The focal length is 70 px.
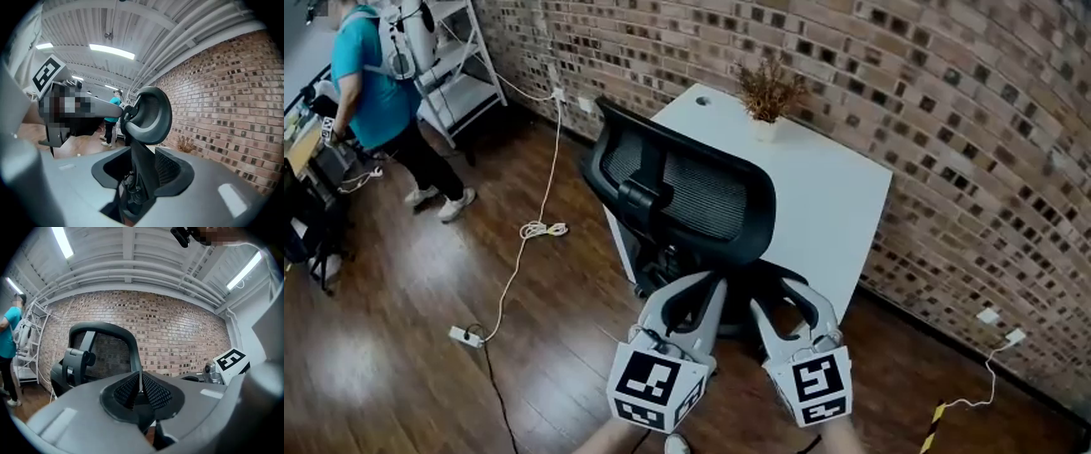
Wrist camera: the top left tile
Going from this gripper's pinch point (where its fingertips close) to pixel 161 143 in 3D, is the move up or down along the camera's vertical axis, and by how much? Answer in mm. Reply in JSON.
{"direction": "down", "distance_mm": 460}

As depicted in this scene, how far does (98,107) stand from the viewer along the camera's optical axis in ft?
0.295

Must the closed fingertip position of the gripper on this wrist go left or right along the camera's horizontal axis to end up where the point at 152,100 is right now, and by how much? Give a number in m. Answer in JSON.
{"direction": "right", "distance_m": 0.037}

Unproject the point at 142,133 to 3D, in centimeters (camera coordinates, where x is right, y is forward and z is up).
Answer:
(-0.4, 17.4, -5.3)

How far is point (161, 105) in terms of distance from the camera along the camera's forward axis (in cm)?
19.1

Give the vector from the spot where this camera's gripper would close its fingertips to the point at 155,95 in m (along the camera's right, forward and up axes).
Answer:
(0.045, 0.104, 0.112)

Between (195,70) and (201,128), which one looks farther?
(195,70)

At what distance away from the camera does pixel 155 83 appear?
6.575 ft

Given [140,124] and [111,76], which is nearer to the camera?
[140,124]

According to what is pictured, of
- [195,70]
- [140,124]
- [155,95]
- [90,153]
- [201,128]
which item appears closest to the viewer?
[155,95]

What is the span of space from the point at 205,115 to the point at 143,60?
2.422 m

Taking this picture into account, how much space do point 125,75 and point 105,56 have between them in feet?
4.811

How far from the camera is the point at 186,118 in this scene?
2.571ft

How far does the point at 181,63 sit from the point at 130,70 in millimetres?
2356

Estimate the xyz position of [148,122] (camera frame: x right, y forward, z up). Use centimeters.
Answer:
(1.5, 23.1, -3.1)

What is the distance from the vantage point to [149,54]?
166.4 centimetres

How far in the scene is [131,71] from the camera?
2.734m

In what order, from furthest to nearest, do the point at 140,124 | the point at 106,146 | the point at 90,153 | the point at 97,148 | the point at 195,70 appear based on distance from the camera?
the point at 106,146, the point at 97,148, the point at 90,153, the point at 195,70, the point at 140,124

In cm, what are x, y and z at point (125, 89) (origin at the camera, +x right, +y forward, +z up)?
(-129.3, 461.4, 173.6)

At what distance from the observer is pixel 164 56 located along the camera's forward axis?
50.14 inches

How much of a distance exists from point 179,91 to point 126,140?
3.668 ft

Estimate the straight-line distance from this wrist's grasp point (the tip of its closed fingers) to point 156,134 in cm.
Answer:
6.5

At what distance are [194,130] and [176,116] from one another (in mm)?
361

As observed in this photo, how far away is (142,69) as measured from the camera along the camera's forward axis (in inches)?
76.53

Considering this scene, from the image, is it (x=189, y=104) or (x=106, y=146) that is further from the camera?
(x=106, y=146)

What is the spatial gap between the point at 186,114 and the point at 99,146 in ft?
7.072

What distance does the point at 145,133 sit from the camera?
0.170 meters
